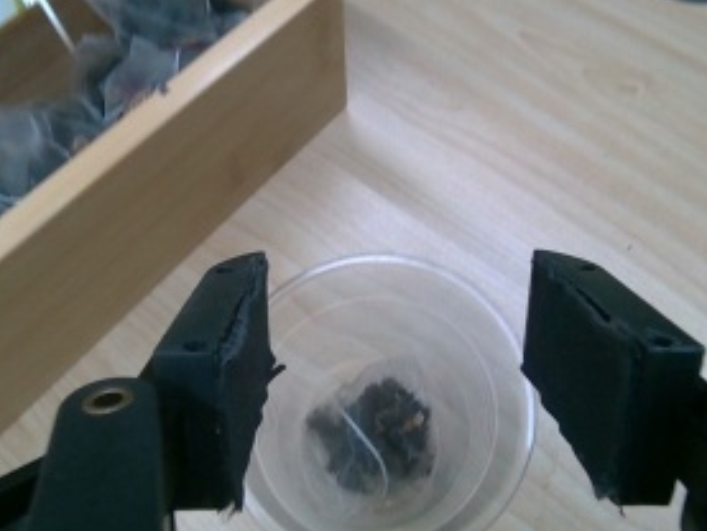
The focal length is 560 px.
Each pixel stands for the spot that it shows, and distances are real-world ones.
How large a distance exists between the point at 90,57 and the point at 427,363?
0.608 feet

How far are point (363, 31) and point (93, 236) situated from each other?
7.18 inches

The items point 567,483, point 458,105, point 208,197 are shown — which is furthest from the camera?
point 458,105

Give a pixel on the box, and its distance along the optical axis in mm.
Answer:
(105,225), 188 mm

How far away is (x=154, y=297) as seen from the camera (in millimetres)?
233

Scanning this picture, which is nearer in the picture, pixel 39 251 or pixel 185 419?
pixel 185 419

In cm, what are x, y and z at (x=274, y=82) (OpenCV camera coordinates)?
(-3.1, -7.1, 21.4)

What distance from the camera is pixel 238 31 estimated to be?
0.19 meters

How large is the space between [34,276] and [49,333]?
0.104ft

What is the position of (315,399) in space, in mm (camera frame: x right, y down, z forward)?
(-15, 51, 214)

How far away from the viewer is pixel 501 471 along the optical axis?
20.0 cm

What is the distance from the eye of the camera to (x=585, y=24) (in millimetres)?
293

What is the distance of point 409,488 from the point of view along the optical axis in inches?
7.88

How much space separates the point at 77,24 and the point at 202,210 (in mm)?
88

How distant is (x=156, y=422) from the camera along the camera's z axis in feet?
0.21

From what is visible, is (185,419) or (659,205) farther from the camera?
(659,205)

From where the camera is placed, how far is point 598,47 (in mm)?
286

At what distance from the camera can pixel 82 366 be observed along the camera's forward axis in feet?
0.73

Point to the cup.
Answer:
(476,455)
